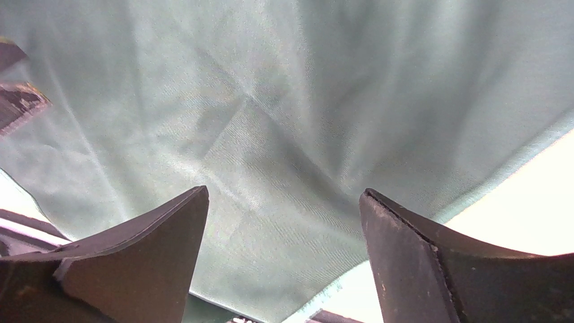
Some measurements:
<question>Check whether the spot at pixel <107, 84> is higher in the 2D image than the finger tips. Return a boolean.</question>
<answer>True</answer>
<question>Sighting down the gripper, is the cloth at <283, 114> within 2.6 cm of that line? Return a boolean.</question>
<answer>True</answer>
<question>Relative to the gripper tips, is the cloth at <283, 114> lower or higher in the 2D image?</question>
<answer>Higher</answer>
